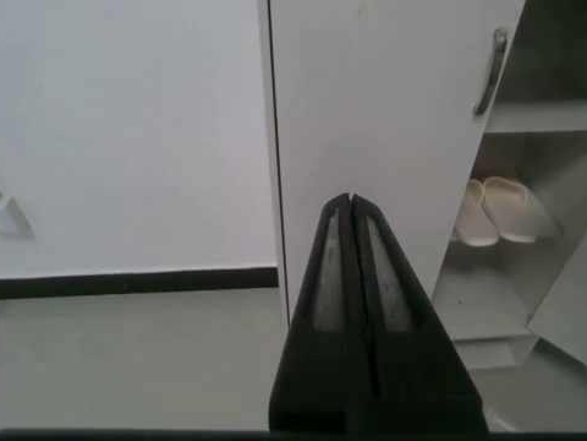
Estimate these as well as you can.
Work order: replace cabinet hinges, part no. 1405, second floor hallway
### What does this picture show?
It shows a dark gripper in front of a pale cabinet that has a pair of light-coloured shoes on one of its shelves.

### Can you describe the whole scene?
A black two-fingered gripper points towards a pale cabinet standing beside a white wall. The wall has a dark skirting strip along the bottom, above a light grey floor. On the right, the cabinet's open part holds a pair of pale slip-on shoes.

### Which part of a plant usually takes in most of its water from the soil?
The roots usually take in most of a plant's water.

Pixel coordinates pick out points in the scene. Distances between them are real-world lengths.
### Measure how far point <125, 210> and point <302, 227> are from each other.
0.432 meters.

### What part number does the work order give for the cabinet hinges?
The part number is 1405.

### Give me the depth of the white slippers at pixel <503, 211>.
0.601 meters.

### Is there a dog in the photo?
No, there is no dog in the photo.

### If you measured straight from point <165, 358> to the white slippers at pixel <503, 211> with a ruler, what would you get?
0.665 meters.

